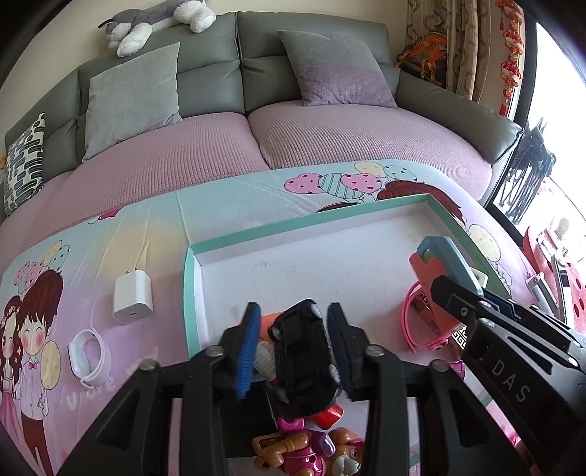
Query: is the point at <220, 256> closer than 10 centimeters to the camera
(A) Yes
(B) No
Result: (B) No
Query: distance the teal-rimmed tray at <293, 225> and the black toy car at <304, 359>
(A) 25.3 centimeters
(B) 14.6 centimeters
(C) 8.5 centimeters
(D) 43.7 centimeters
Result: (B) 14.6 centimeters
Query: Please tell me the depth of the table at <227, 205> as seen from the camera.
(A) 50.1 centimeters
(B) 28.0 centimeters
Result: (B) 28.0 centimeters
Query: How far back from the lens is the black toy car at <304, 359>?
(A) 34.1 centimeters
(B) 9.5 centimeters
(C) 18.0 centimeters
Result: (B) 9.5 centimeters
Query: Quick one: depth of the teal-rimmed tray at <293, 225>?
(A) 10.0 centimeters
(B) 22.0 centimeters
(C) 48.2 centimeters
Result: (B) 22.0 centimeters
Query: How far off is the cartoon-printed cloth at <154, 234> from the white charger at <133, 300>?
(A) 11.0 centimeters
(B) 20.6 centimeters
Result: (A) 11.0 centimeters
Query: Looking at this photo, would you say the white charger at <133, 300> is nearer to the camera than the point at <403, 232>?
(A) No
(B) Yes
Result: (B) Yes
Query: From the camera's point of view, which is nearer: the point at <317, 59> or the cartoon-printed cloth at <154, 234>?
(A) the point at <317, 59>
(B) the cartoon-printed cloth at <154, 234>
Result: (B) the cartoon-printed cloth at <154, 234>
